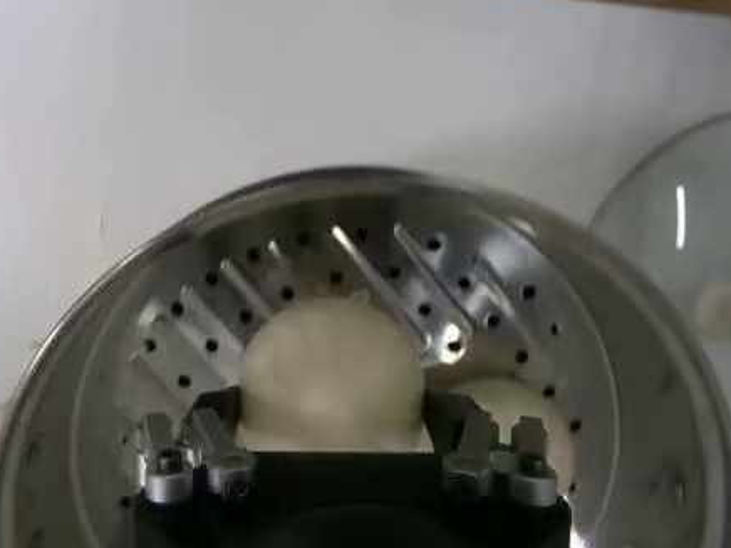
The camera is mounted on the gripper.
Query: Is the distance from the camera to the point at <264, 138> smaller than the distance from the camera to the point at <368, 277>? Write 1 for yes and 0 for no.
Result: 0
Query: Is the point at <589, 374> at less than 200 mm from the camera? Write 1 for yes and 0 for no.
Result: 0
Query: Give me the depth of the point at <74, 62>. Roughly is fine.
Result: about 359 mm
